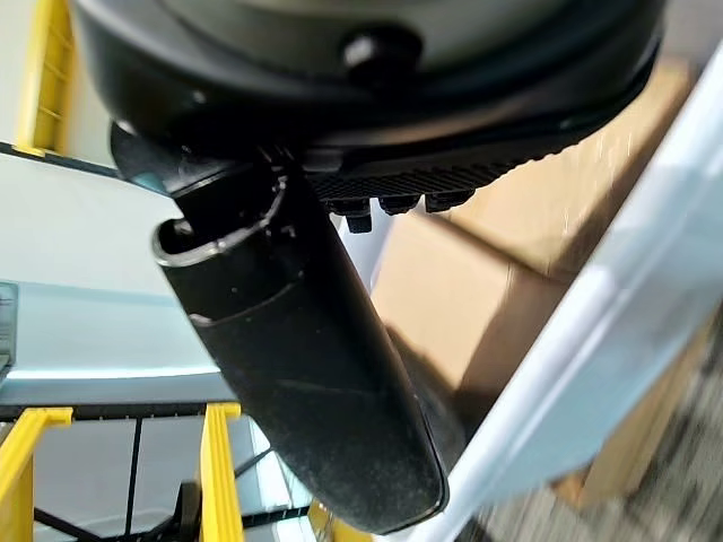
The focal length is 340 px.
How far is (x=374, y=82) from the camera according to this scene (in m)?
0.049

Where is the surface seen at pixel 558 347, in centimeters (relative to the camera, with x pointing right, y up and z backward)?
(13.9, -4.6, -24.1)

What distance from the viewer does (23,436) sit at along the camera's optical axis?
708 millimetres

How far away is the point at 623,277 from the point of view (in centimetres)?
22.6

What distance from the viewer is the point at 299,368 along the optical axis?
68 mm

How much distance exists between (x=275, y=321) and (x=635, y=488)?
2.419 feet

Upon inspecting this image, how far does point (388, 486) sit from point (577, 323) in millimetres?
204

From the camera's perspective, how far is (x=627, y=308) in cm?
26.0

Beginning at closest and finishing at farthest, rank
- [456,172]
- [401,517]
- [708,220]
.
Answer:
1. [456,172]
2. [401,517]
3. [708,220]

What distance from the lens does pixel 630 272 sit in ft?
0.751

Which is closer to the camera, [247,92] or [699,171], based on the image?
[247,92]

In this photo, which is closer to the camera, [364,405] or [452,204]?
[364,405]

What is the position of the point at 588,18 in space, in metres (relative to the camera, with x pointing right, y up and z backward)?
(0.029, 0.034, -0.043)

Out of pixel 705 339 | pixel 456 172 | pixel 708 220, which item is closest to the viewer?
pixel 456 172

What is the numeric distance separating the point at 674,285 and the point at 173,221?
37.5cm

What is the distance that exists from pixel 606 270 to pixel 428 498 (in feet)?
0.645

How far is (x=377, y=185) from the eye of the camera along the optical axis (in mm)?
79

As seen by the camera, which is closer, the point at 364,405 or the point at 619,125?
the point at 364,405

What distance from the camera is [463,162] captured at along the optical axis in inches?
2.63

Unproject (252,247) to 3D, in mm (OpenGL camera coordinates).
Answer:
(-19, 6, -57)

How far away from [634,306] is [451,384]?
211 mm

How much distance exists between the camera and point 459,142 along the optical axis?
60 millimetres

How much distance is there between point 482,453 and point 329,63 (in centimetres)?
31.2
